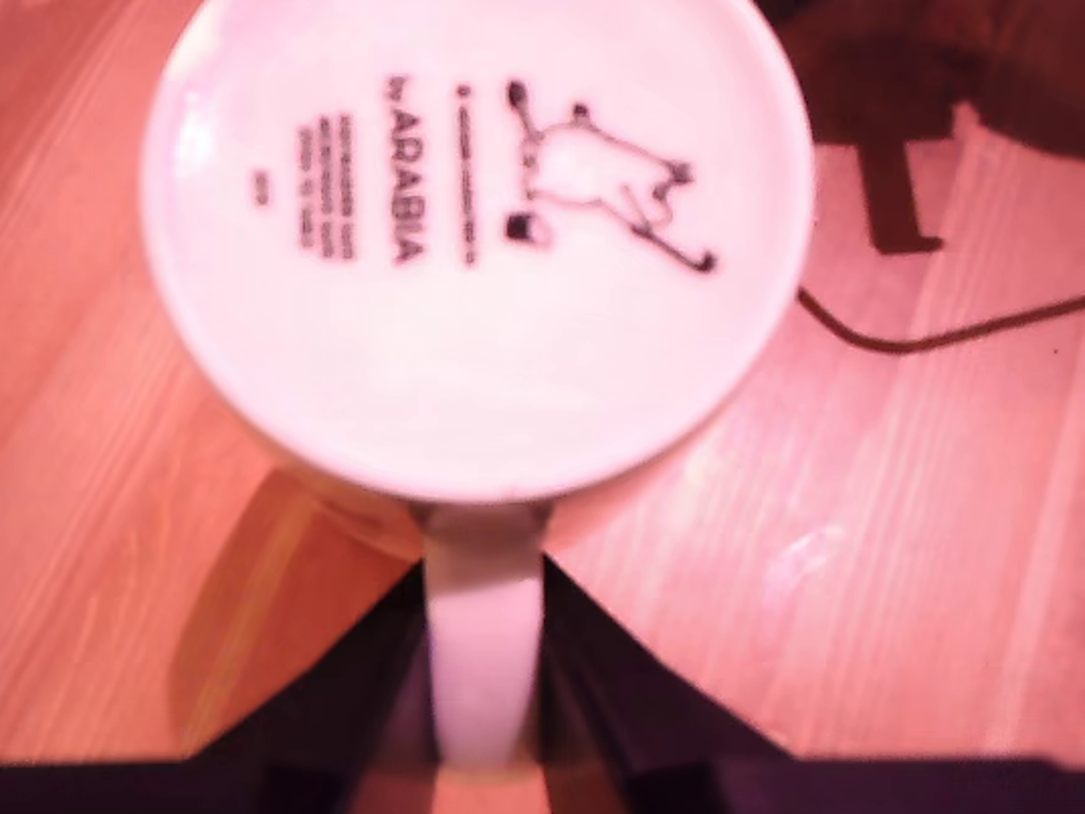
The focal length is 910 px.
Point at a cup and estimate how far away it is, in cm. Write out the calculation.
Position in the image: (475, 154)
Edges: (258, 433), (798, 97)
Size in pixels = √((798 - 258)² + (433 - 97)²) = 636 px
True size ≈ 6.7 cm
Distance = focal length · true size / size in pixels = 910 · 6.7 / 636 = 9.6 cm
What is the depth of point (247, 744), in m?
0.083
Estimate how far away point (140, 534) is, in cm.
26.6
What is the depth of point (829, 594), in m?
0.252
